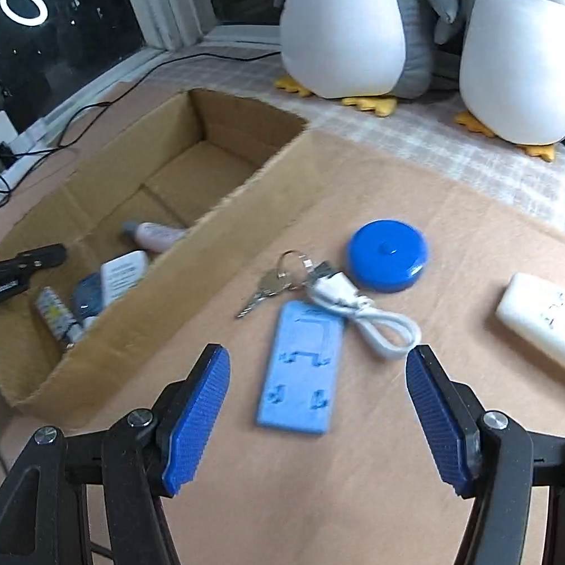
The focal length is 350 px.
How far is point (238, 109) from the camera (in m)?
0.259
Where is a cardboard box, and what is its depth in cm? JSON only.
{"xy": [226, 166], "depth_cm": 29.0}
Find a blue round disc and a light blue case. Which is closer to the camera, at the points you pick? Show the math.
Blue round disc: pixel (387, 254), depth ≈ 21.1 cm
Light blue case: pixel (301, 378), depth ≈ 18.1 cm
Comparison: 18.1 < 21.1
Answer: light blue case
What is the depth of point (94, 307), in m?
0.203
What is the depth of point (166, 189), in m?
0.286
